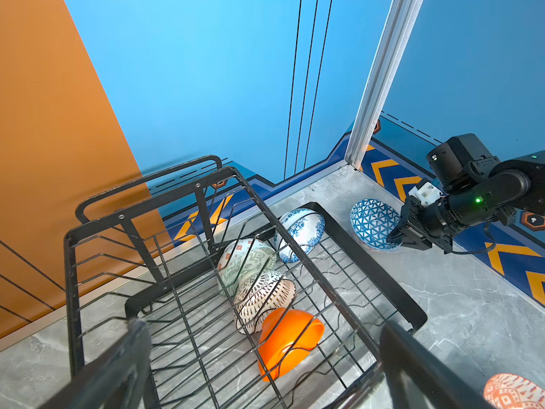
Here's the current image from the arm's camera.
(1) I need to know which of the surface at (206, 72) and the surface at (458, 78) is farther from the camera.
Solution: The surface at (458, 78).
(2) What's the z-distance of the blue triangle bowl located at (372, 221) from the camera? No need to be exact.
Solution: Approx. 53 centimeters.
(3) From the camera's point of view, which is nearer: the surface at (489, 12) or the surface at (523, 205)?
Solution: The surface at (523, 205).
